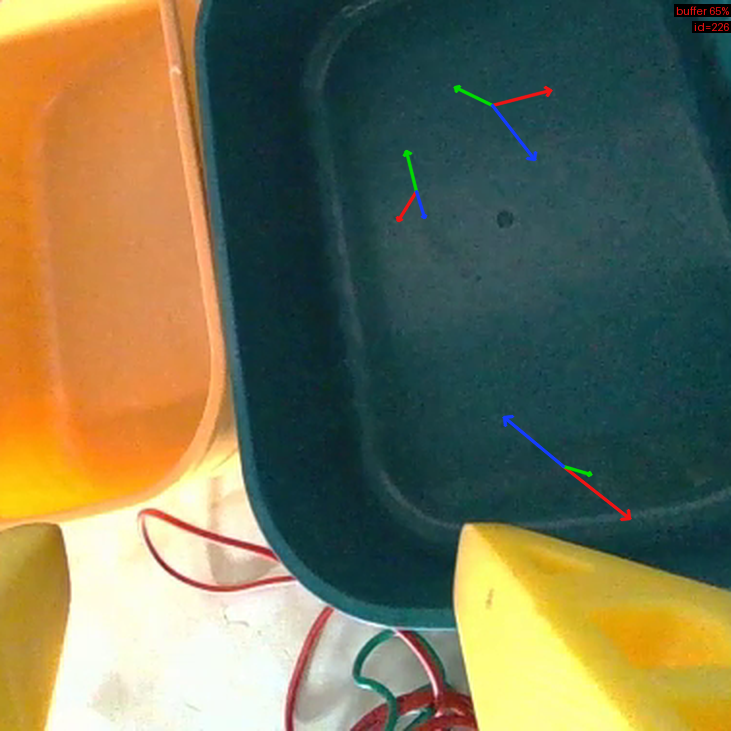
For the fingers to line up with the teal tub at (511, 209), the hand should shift 90 millimeters right.
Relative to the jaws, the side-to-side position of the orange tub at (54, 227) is 106 millimeters left.
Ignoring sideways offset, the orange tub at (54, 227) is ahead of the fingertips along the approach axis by 304 millimeters.
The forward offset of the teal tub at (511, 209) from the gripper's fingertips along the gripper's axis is 183 millimeters.
